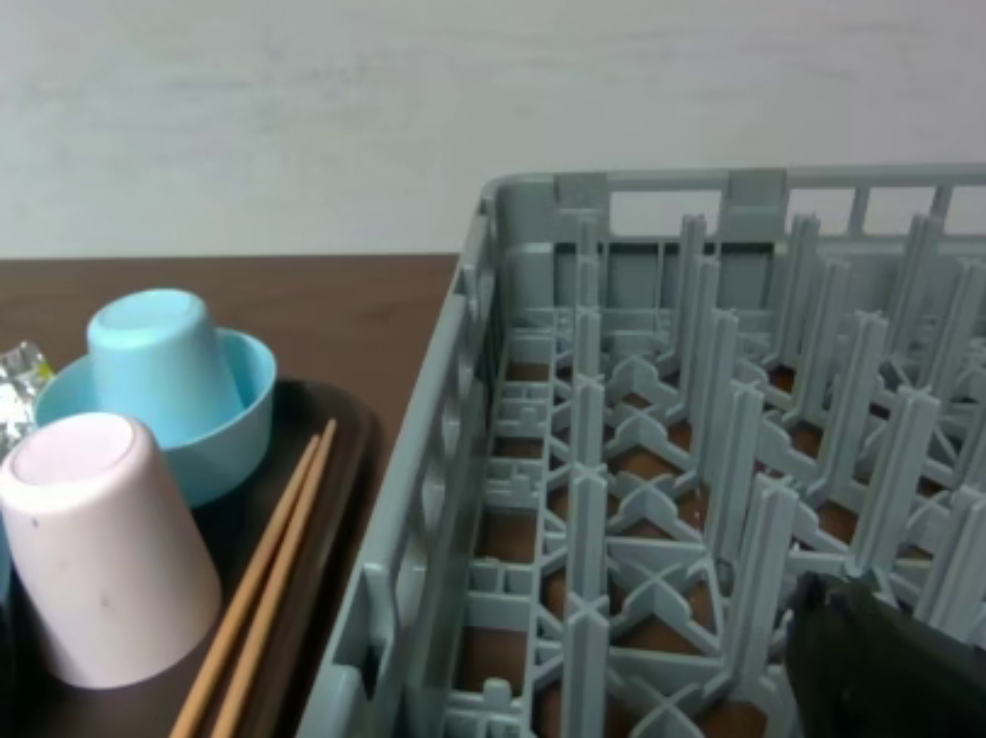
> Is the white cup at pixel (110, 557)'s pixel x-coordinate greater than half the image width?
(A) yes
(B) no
B
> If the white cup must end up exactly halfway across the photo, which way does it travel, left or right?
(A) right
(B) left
A
